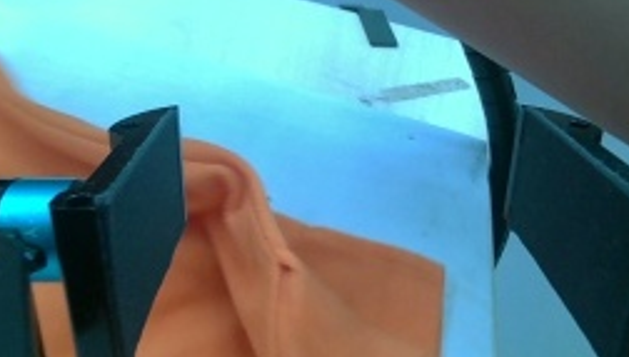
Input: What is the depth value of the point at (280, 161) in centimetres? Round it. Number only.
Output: 27
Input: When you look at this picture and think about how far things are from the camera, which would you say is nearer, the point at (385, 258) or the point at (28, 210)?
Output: point at (28, 210)
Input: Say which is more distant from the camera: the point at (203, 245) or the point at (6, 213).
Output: point at (203, 245)
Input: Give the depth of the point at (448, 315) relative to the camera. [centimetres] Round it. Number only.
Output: 24
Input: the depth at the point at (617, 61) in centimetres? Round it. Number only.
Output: 18
